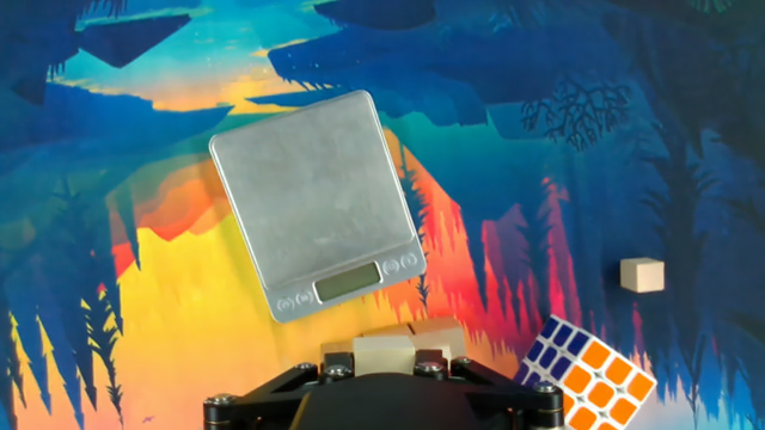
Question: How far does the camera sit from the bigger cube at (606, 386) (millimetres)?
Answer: approx. 335 millimetres

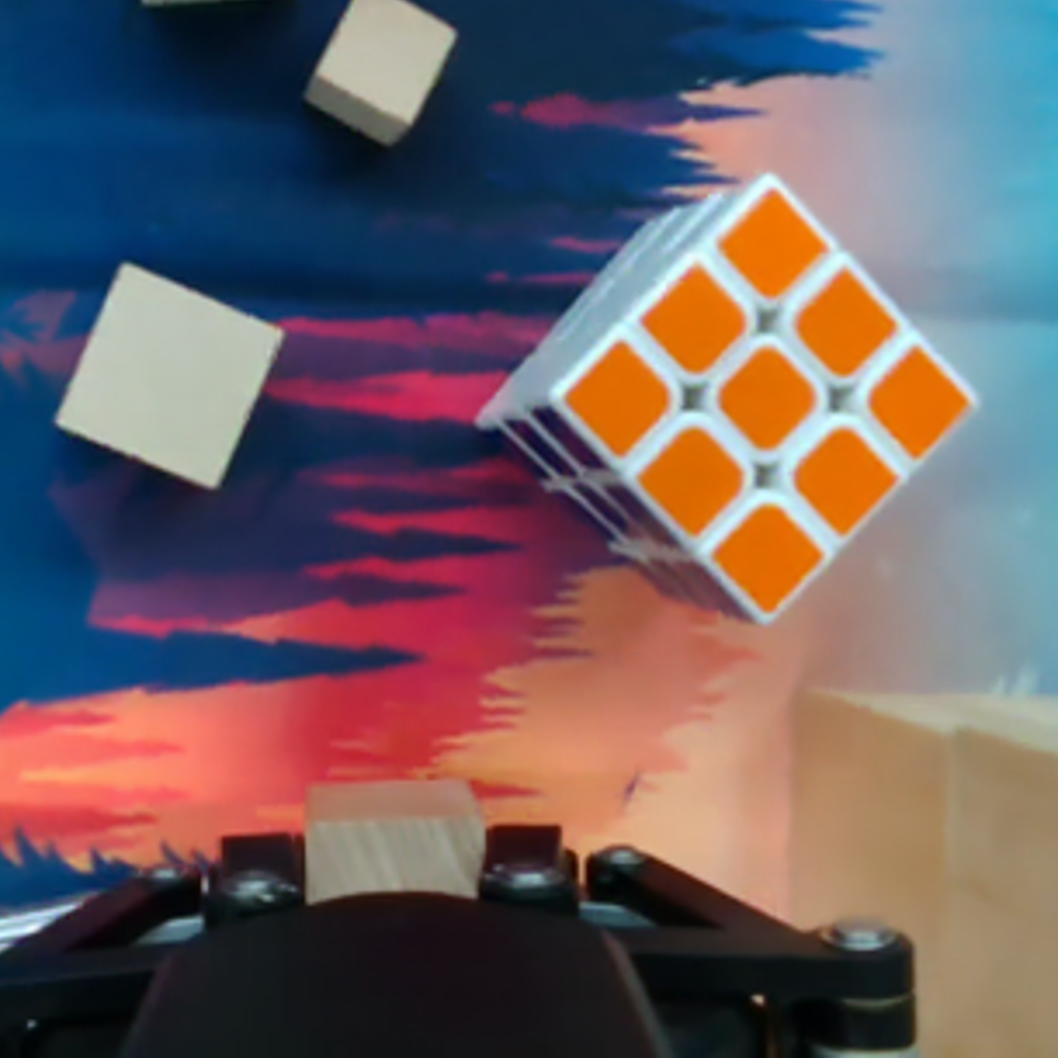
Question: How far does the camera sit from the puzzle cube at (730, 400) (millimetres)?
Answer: approx. 262 millimetres

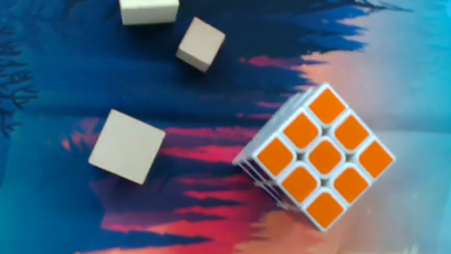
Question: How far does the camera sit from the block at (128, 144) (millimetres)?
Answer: approx. 259 millimetres

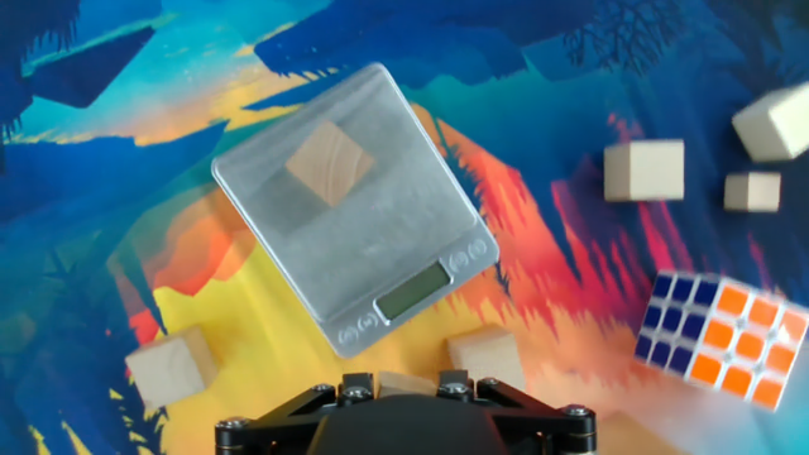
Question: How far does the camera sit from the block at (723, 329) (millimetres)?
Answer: approx. 287 millimetres

